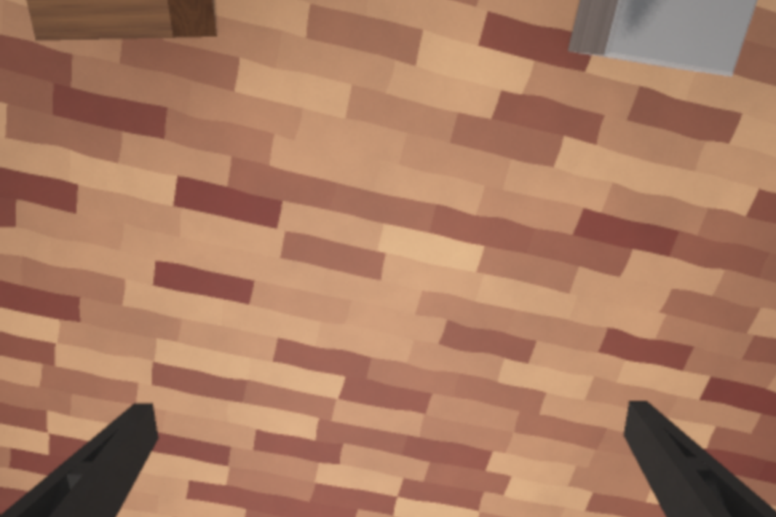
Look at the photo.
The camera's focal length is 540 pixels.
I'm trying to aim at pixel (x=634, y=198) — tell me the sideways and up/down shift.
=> right 10.9 centimeters, up 0.9 centimeters
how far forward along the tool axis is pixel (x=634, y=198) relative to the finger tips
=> 13.8 centimeters
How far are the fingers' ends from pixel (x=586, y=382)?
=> 19.2 centimeters
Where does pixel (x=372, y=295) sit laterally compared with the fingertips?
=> left 1.1 centimeters
